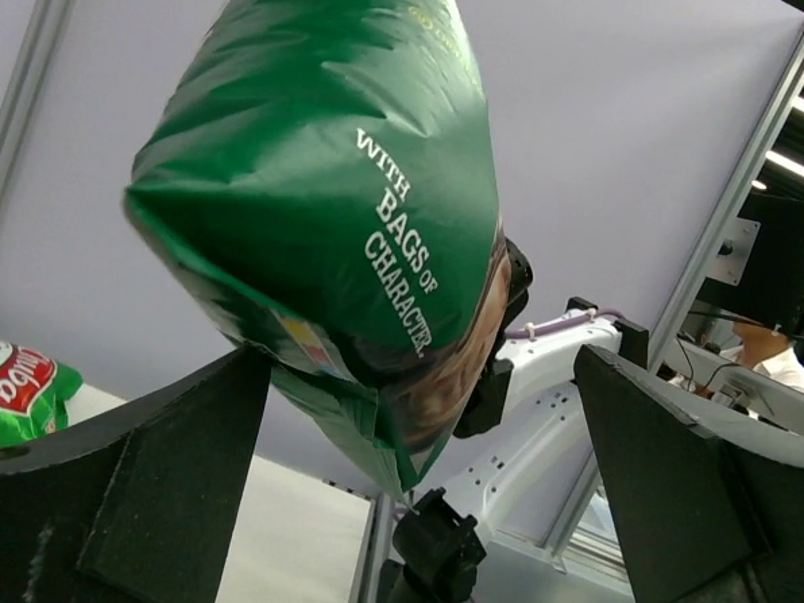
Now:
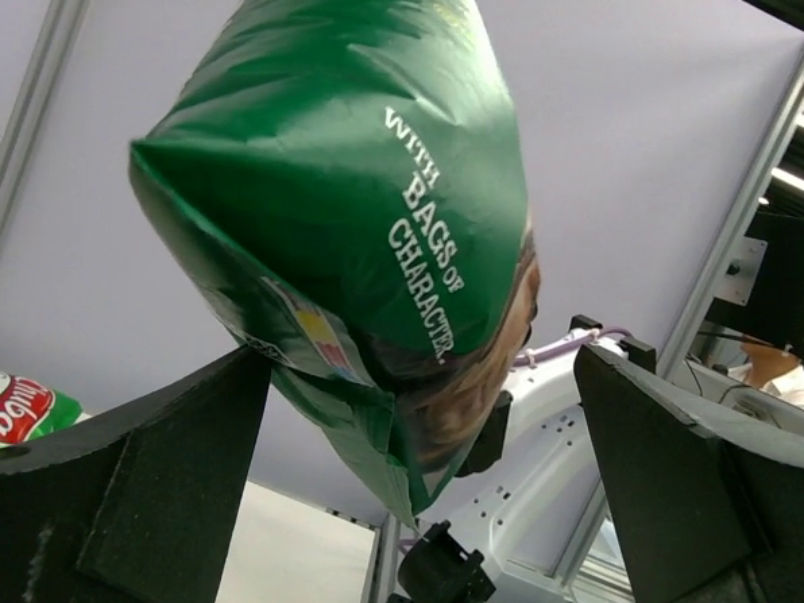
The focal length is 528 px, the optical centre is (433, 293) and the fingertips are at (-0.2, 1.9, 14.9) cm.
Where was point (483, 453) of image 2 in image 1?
[484, 416]
